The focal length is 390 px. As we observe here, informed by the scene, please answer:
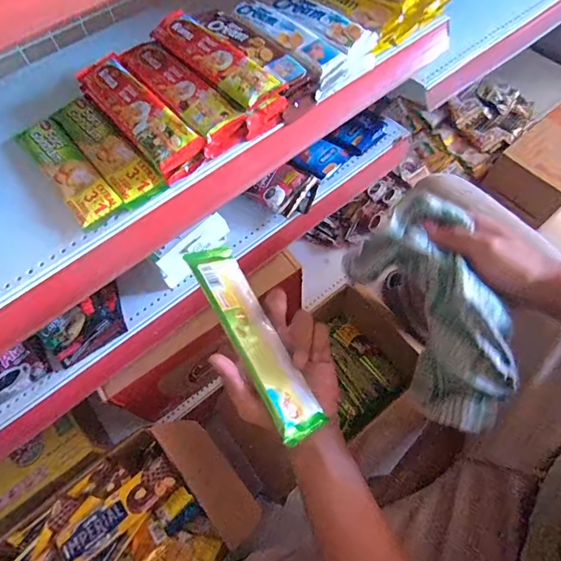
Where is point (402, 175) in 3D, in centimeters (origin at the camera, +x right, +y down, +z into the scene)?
(31.4, -27.0, 100.9)

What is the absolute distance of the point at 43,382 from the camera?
22.28 inches

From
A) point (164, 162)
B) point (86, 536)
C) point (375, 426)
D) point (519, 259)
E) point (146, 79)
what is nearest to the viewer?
point (519, 259)

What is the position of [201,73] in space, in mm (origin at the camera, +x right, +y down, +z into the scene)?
(-94, -244, 462)

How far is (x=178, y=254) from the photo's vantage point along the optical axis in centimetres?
56.8

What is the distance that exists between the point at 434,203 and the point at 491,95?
1.071 meters

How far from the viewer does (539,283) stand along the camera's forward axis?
1.068ft

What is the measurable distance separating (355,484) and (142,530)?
41.9 cm

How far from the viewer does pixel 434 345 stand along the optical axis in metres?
0.330

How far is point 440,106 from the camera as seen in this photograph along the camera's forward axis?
1075mm

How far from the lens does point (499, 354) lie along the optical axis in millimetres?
317

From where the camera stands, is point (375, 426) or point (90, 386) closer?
point (90, 386)

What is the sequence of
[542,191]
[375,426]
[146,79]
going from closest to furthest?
[146,79], [375,426], [542,191]

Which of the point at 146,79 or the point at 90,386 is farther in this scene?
the point at 90,386

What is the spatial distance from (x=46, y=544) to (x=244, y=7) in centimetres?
81.1

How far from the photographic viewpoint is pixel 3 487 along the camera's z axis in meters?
0.675

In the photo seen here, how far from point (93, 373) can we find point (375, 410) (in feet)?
1.920

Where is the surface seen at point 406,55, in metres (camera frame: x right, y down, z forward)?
(0.179, -0.320, 0.556)

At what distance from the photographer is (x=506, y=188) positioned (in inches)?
41.66

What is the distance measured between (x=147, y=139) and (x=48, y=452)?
0.603 metres

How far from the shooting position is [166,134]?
1.394 feet

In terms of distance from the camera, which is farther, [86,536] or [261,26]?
[86,536]

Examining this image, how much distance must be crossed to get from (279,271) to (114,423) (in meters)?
0.478
